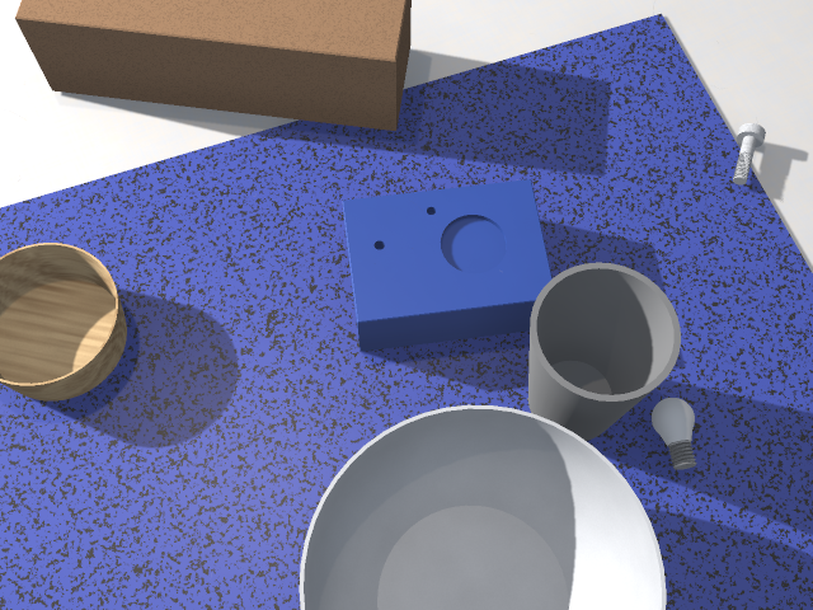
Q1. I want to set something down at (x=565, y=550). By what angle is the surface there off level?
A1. 43°

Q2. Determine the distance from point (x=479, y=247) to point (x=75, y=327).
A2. 8.7 inches

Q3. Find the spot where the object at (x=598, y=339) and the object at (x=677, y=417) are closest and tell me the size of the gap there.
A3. 0.6 inches

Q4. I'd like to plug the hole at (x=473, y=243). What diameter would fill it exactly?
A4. 1.4 inches

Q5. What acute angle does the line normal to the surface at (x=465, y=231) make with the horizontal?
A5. 90°

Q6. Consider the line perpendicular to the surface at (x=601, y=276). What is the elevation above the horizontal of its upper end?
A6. 6°

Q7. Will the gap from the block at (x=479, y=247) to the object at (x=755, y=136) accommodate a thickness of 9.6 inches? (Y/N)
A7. N

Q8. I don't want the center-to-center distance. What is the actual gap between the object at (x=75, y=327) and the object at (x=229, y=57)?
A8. 4.6 inches

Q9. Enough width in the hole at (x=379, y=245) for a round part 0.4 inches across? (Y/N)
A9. N

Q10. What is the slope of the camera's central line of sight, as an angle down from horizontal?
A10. 66°

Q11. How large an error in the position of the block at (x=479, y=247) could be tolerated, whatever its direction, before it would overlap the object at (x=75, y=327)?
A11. 4.7 inches

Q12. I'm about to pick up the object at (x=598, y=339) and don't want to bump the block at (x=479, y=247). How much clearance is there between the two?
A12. 0.6 inches

